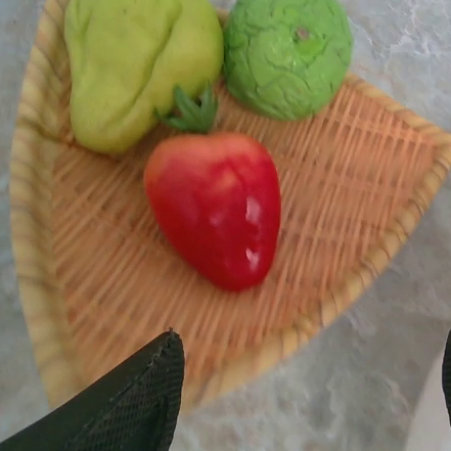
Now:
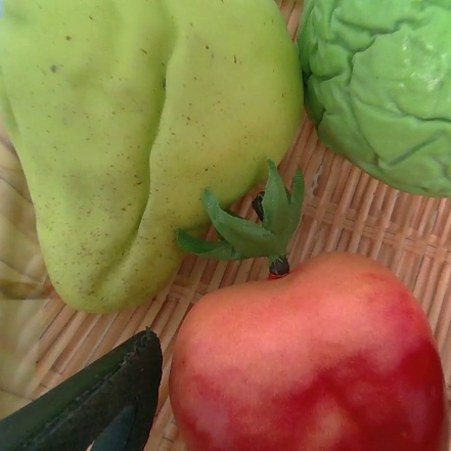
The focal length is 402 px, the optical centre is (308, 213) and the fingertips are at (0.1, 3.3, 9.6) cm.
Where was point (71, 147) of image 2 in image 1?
[117, 49]
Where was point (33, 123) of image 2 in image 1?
[100, 35]
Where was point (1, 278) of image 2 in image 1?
[38, 123]
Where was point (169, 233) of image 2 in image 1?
[151, 107]
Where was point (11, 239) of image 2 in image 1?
[43, 105]
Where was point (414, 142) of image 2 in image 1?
[272, 77]
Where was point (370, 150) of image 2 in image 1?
[254, 82]
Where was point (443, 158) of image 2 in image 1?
[284, 87]
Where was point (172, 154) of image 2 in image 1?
[166, 62]
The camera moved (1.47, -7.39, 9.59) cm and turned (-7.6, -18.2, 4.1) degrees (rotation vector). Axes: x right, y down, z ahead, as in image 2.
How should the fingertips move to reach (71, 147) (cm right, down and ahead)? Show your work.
In image 1: (117, 49)
Lens distortion: small
Corrected for the turn = (117, 49) rotated by (7.6, 18.2, -4.1) degrees = (238, 12)
Disparity in x = 238 - 71 = 167 px
Pixels from centre = 238 - 308 = -70 px
Depth = (focal length * move right - pixels from centre * move ahead) / disparity = (402 * 1.47 - (-70) * 9.59) / 167 = (590.94 - (-671.3)) / 167 = 1262.24 / 167 = 7.6 cm
Right of the camera = (x - centre x) * depth / focal length = (71 - 308) * 7.6 / 402 = -4.5 cm
Down from the camera = (y - centre y) * depth / focal length = (147 - 213) * 7.6 / 402 = -1.2 cm
From the fingertips = (right, down, depth) - fingertips = (-4.5, -1.2, 7.6) - (0.1, 3.3, 9.6) = (-4.6, -4.5, -2.0) cm
Between the fingers? no
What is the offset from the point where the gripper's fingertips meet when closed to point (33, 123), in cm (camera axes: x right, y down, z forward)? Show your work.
In image 1: (100, 35)
Lens distortion: small
Corrected for the turn = (100, 35) rotated by (7.6, 18.2, -4.1) degrees = (222, 2)
Disparity in x = 222 - 33 = 189 px
Pixels from centre = 222 - 308 = -86 px
Depth = (focal length * move right - pixels from centre * move ahead) / disparity = (402 * 1.47 - (-86) * 9.59) / 189 = (590.94 - (-824.74)) / 189 = 1415.68 / 189 = 7.5 cm
Right of the camera = (x - centre x) * depth / focal length = (33 - 308) * 7.5 / 402 = -5.1 cm
Down from the camera = (y - centre y) * depth / focal length = (123 - 213) * 7.5 / 402 = -1.7 cm
From the fingertips = (right, down, depth) - fingertips = (-5.1, -1.7, 7.5) - (0.1, 3.3, 9.6) = (-5.2, -5.0, -2.1) cm
Between the fingers? no
